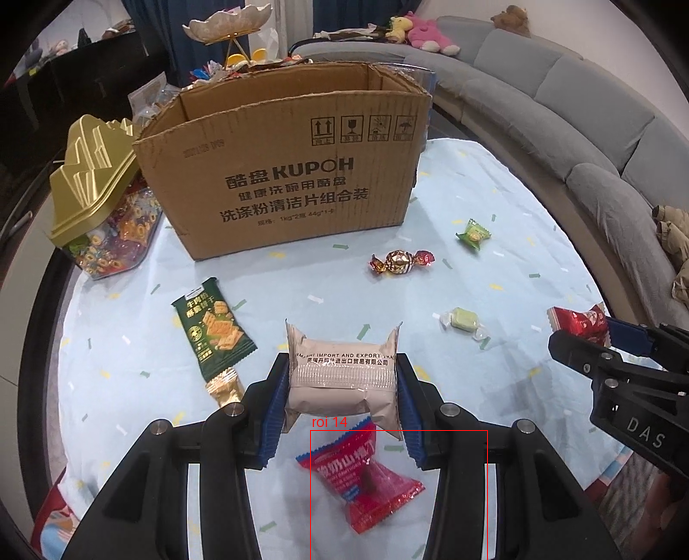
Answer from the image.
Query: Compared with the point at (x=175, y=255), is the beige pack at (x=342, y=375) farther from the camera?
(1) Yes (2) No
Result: (2)
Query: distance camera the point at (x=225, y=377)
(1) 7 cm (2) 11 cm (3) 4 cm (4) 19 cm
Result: (4)
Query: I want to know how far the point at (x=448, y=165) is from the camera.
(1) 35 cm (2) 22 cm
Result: (1)
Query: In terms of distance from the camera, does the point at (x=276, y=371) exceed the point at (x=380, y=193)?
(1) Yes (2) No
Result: (2)
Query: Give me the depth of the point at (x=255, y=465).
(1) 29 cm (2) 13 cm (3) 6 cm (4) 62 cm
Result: (3)
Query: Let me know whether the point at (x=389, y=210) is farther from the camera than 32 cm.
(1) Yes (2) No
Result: (2)
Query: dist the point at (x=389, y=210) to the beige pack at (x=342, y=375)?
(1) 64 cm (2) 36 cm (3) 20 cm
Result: (3)
